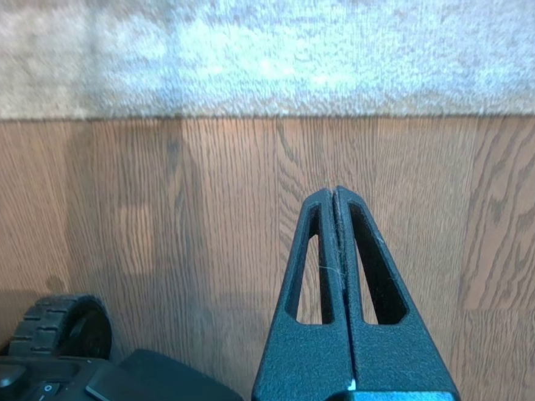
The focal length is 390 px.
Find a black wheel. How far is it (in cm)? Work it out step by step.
Location: (63, 328)
Endpoints: (18, 324), (110, 327)
Apparent size = sqrt((110 - 18)**2 + (327 - 324)**2) = 92 px
True size ~ 11.6 cm
Depth = focal length * true size / apparent size = 390 * 11.6 / 92 = 49.2 cm
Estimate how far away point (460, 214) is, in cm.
51.3
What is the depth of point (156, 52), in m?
0.464
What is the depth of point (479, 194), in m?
0.505
